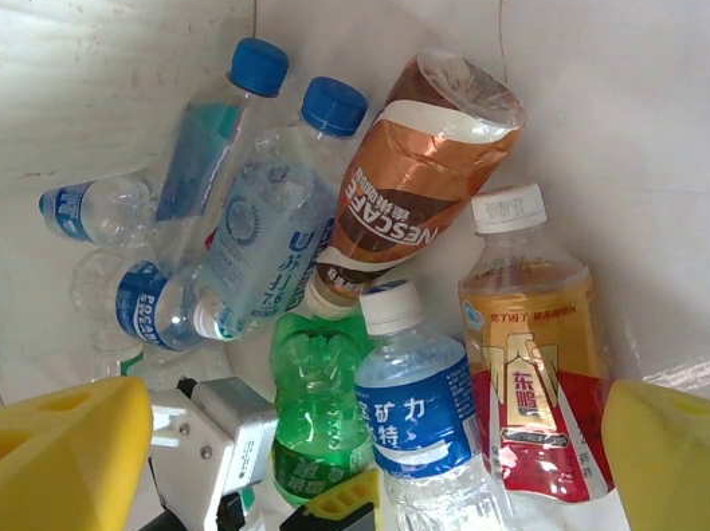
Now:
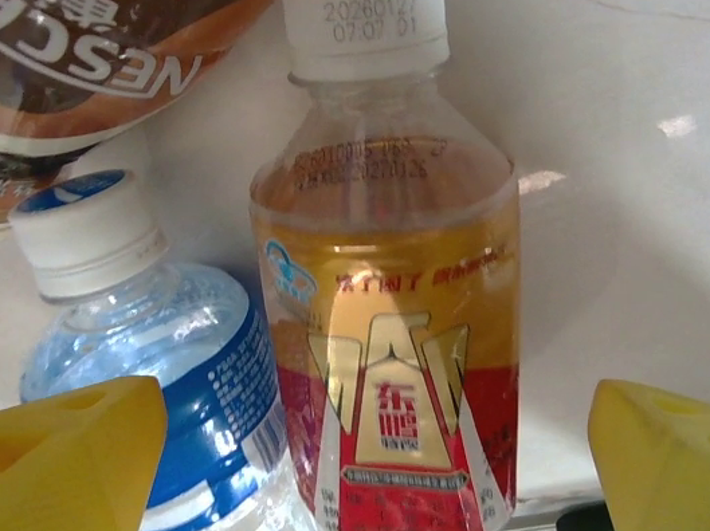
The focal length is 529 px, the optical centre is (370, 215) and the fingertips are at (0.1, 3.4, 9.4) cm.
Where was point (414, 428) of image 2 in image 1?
[534, 401]
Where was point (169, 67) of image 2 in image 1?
[425, 232]
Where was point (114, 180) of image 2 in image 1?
[402, 282]
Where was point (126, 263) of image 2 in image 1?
[408, 319]
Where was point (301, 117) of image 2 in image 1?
[480, 250]
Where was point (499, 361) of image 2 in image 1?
[582, 371]
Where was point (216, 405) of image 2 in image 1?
[450, 394]
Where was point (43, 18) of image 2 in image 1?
[384, 217]
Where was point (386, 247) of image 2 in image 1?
[512, 300]
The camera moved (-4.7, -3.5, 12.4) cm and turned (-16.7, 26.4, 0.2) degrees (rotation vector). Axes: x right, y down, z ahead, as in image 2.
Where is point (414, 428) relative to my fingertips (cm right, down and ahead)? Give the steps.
Same point in image 1: (534, 401)
Lens distortion: small
Corrected for the turn = (534, 401) rotated by (16.7, -26.4, -0.2) degrees = (281, 234)
Shift in y = 234 - 428 = -194 px
Pixels from centre = 234 - 215 = 19 px
Depth = (focal length * move down - pixels from centre * move ahead) / shift = (529 * (-3.5) - 19 * 12.4) / (-194) = (-1851.5 - 235.6) / (-194) = -2087.1 / (-194) = 10.8 cm
Right of the camera = (x - centre x) * depth / focal length = (414 - 370) * 10.8 / 529 = 0.9 cm
Down from the camera = (y - centre y) * depth / focal length = (428 - 215) * 10.8 / 529 = 4.3 cm
From the fingertips = (right, down, depth) - fingertips = (0.9, 4.3, 10.8) - (0.1, 3.4, 9.4) = (0.8, 0.9, 1.4) cm
Is that point where the fingertips would close? maybe
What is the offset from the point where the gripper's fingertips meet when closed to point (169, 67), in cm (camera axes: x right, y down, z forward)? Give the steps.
Same point in image 1: (425, 232)
Lens distortion: small
Corrected for the turn = (425, 232) rotated by (16.7, -26.4, -0.2) degrees = (168, 68)
Shift in x = 168 - 169 = -1 px, too small to triangulate
Estimated depth: about 9.6 cm
Right of the camera = (x - centre x) * depth / focal length = (169 - 370) * 9.6 / 529 = -3.6 cm
Down from the camera = (y - centre y) * depth / focal length = (67 - 215) * 9.6 / 529 = -2.7 cm
From the fingertips = (right, down, depth) - fingertips = (-3.6, -2.7, 9.6) - (0.1, 3.4, 9.4) = (-3.7, -6.1, 0.2) cm
Is that point where the fingertips would close? no
